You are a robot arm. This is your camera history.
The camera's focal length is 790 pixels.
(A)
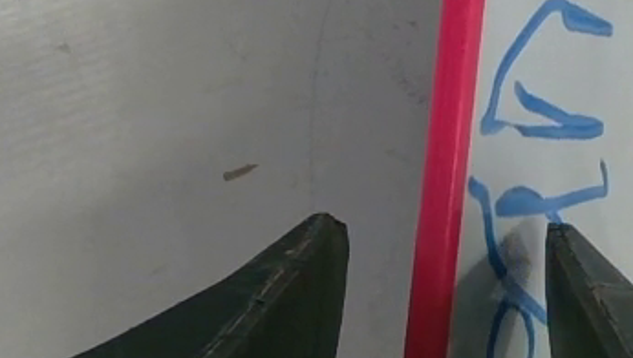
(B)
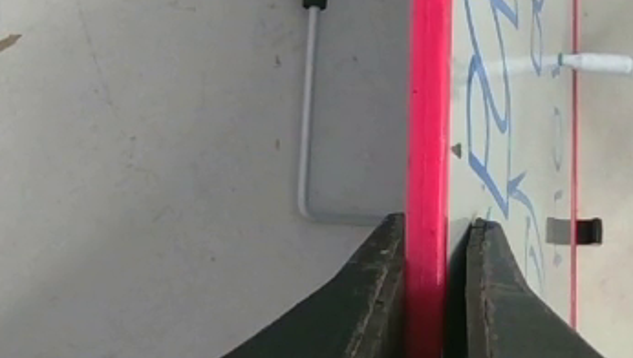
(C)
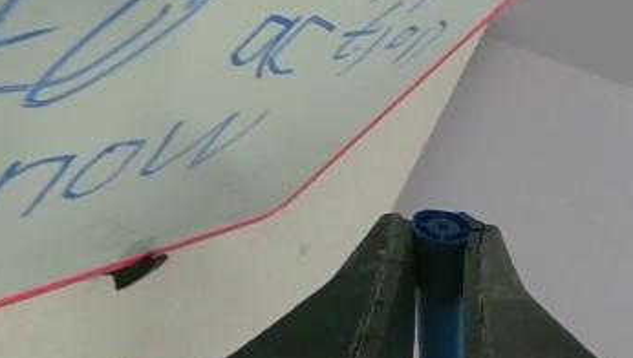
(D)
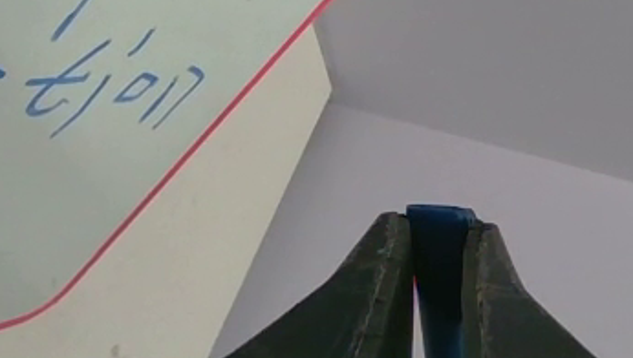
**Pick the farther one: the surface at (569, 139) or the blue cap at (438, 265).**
The surface at (569, 139) is more distant.

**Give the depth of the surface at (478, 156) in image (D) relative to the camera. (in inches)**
Looks like 37 inches.

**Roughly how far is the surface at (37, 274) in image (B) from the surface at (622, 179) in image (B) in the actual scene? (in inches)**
Around 13 inches, point to point.

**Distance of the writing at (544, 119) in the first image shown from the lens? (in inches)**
Around 6 inches.

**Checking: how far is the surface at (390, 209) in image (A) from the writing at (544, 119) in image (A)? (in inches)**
Close to 6 inches.

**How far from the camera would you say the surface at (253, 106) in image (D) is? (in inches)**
30 inches, roughly.

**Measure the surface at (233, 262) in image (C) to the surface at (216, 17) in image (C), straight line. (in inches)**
Approximately 15 inches.

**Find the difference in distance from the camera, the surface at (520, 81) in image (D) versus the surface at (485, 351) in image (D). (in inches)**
28 inches, approximately.

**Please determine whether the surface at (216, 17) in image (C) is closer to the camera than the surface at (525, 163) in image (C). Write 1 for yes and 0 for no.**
1

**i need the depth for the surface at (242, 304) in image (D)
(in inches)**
Looks like 35 inches.

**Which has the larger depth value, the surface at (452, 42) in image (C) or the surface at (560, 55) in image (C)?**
The surface at (560, 55) in image (C) is deeper.

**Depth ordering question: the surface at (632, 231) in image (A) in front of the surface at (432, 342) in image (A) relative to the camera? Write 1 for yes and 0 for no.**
0

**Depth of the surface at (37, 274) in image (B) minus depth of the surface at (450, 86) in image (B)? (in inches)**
That's about 6 inches.

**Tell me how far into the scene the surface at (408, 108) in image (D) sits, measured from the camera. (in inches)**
Roughly 37 inches from the viewpoint.

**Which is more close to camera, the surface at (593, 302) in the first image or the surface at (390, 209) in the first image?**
The surface at (593, 302) in the first image, by the look of it.

